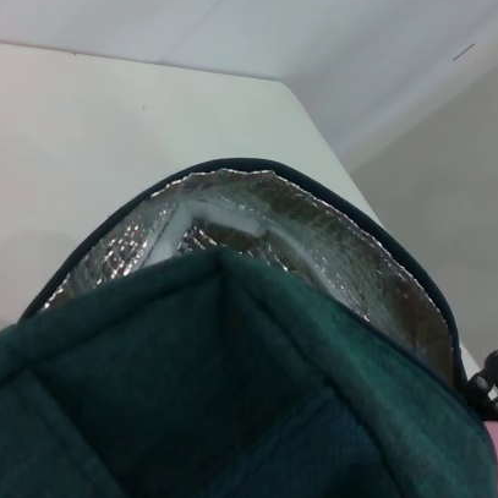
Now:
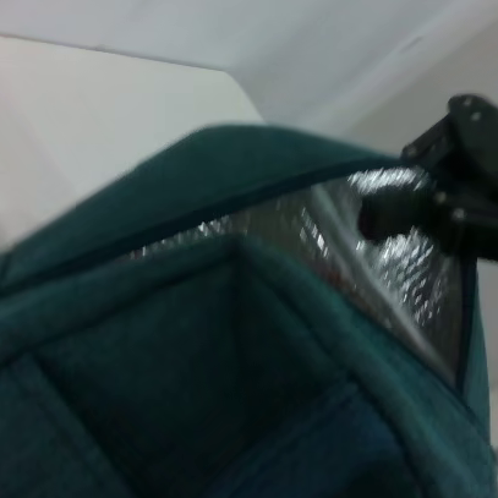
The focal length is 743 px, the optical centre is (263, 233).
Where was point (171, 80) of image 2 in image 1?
[226, 90]
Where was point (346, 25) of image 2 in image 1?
[397, 33]
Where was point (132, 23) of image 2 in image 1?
[190, 38]
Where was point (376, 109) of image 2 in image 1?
[427, 115]
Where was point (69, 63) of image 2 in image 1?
[131, 76]
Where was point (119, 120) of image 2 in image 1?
[177, 130]
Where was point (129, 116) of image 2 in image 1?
[186, 126]
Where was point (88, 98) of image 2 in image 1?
[149, 109]
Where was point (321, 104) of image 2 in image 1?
[371, 111]
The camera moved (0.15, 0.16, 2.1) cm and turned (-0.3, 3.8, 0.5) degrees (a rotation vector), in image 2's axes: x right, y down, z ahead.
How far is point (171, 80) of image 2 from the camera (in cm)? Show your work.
Same point in image 1: (226, 90)
Lens distortion: small
Without the rotation = (226, 90) rotated by (0.3, -3.8, -0.5) degrees = (175, 86)
Parallax in y = 86 - 80 = 6 px, too small to triangulate
Depth by eye ≈ 69.0 cm
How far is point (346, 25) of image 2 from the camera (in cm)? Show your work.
Same point in image 1: (397, 33)
Lens distortion: small
Without the rotation = (397, 33) rotated by (0.3, -3.8, -0.5) degrees = (345, 30)
Parallax in y = 30 - 25 = 5 px, too small to triangulate
Depth by eye ≈ 89.0 cm
